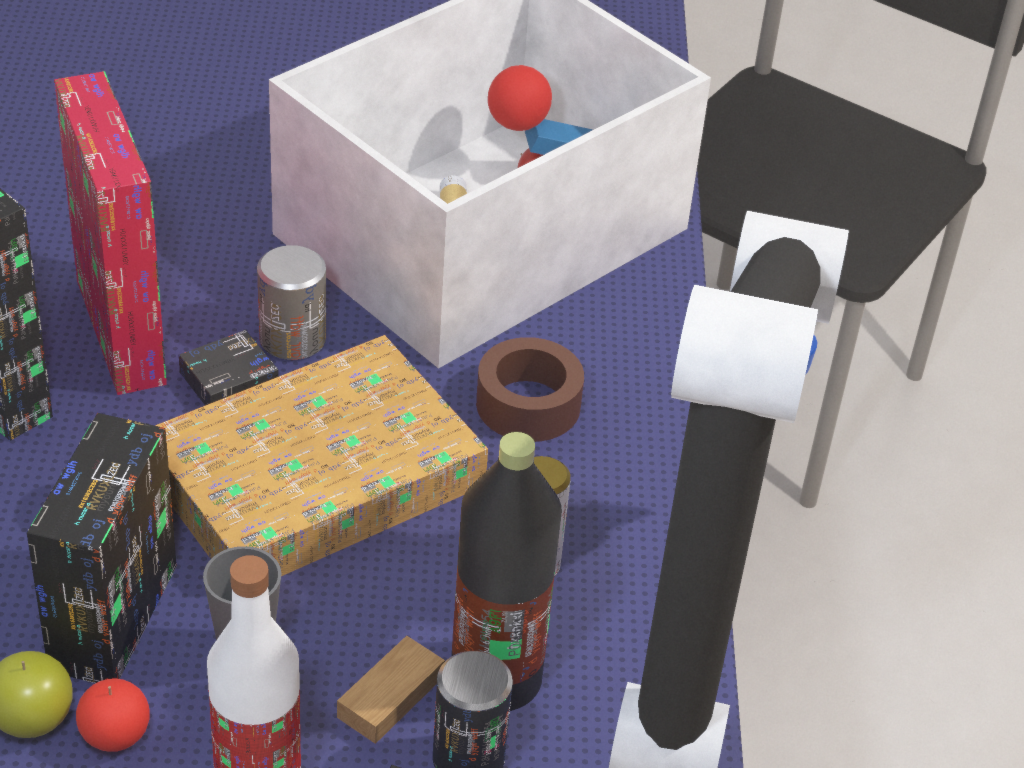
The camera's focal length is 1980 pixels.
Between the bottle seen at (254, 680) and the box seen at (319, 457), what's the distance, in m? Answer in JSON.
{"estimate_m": 0.43}
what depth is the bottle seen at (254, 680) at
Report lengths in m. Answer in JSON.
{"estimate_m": 1.61}
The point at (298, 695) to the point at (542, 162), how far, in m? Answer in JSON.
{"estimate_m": 0.70}
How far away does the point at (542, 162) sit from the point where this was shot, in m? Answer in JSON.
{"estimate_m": 2.11}
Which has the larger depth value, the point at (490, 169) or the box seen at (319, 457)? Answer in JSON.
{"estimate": "point at (490, 169)"}
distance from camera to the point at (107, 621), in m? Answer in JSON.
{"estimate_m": 1.78}
